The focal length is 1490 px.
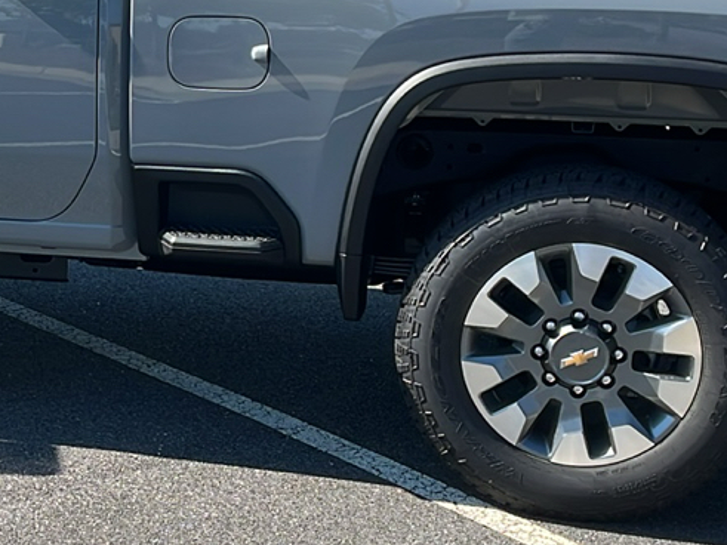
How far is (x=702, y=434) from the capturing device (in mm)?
3854

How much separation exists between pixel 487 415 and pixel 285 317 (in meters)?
1.80

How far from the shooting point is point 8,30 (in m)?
3.70

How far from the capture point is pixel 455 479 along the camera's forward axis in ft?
13.9

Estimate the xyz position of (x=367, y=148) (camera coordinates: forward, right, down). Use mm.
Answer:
(3741, 7, -306)

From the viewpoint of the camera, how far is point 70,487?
3855 millimetres

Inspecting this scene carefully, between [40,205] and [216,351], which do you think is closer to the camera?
[40,205]

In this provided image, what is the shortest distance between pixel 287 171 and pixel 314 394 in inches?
45.8

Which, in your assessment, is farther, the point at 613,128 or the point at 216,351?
the point at 216,351

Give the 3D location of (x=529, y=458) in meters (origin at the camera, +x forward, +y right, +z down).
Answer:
(3.92, 0.40, 0.46)

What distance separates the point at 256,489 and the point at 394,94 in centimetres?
110

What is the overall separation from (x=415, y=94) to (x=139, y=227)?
2.64ft

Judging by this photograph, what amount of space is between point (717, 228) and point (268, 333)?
1.93 metres

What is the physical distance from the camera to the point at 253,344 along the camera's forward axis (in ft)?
17.2

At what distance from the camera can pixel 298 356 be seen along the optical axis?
5.15 metres

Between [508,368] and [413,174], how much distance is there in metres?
0.62

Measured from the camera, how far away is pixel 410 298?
388cm

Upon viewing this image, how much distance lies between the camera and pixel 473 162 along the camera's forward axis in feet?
13.7

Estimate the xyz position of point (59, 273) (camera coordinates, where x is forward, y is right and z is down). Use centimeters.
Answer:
(408, -84, 1)

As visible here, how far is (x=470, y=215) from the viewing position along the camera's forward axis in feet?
12.8
